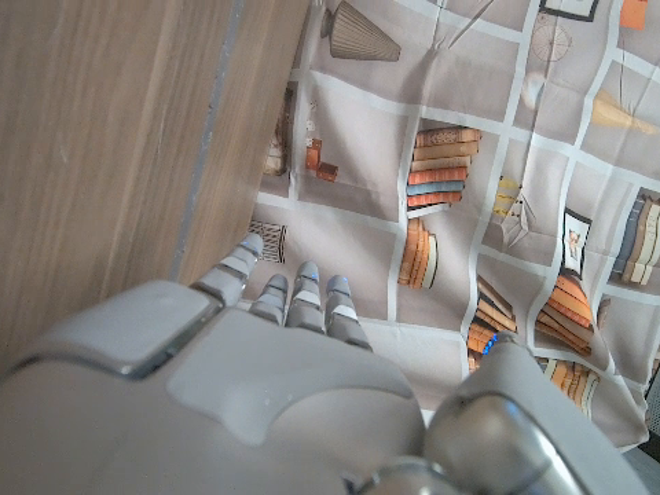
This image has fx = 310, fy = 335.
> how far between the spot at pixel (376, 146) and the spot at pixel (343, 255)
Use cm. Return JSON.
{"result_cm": 18.2}
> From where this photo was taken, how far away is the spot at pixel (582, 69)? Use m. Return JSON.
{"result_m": 0.512}
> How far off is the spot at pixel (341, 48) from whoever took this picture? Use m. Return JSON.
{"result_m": 0.499}
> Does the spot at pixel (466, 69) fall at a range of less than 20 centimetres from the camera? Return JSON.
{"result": false}
